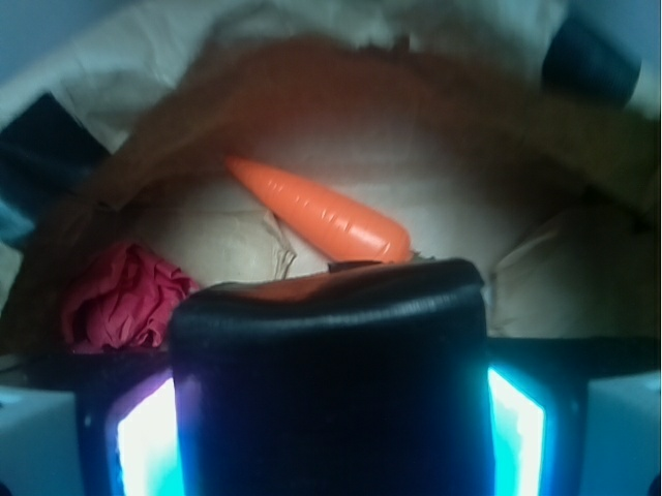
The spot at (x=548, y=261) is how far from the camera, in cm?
15.4 cm

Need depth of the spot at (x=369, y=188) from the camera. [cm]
16.8 cm

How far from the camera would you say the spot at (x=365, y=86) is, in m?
0.139 m

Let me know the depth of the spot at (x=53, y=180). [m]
0.087 m

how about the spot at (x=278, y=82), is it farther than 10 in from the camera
nope

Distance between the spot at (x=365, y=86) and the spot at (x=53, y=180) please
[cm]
11.6 cm

